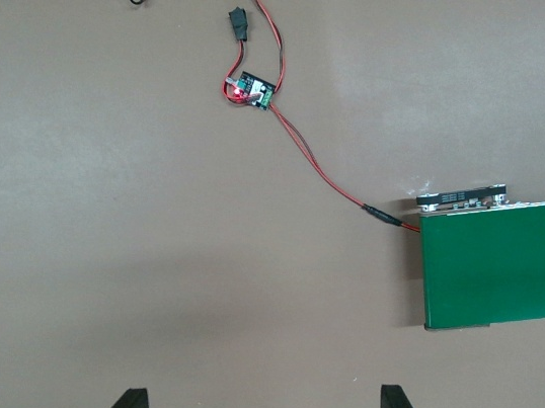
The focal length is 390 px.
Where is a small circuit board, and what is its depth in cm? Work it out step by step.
Location: (253, 86)
Endpoints: (236, 83), (271, 98)
Size in the image = sqrt((271 - 236)^2 + (98 - 83)^2) = 38 px
Actual size ≈ 5.0 cm
Distance = focal length * actual size / size in the image = 390 * 5.0 / 38 = 51.3 cm
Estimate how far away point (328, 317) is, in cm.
59.0
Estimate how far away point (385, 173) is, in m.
0.55
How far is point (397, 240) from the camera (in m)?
0.56
